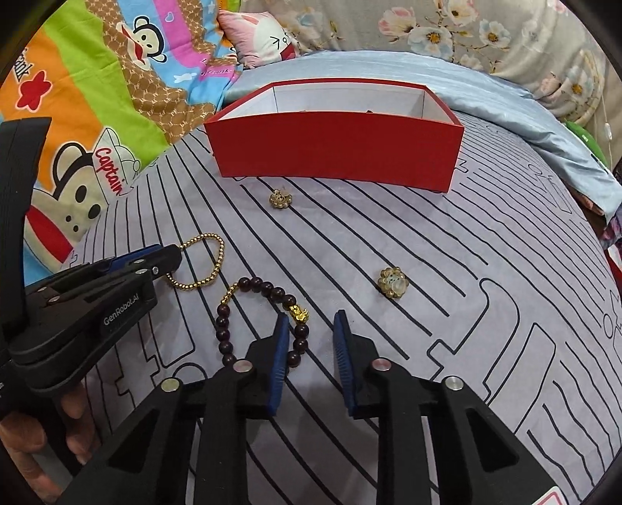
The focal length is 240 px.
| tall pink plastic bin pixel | Not found. |
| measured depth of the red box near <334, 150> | 7.3 in. |
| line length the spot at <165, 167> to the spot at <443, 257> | 13.8 in. |
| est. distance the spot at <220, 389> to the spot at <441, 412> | 2.8 in. |
